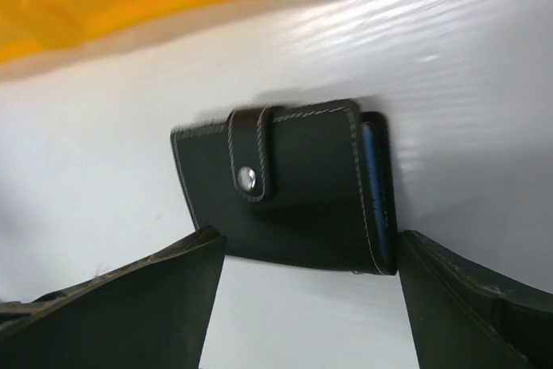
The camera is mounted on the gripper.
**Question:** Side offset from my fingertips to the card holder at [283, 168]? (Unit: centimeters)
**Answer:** 1.1 cm left

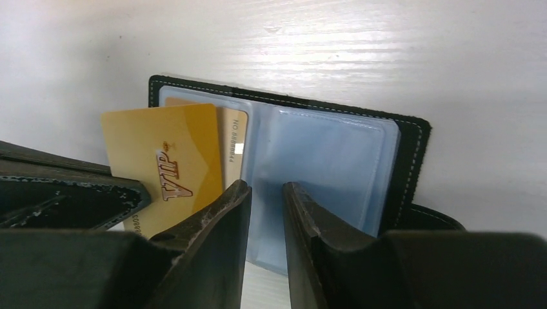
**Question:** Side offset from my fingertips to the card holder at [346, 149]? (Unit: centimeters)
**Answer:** 4.1 cm right

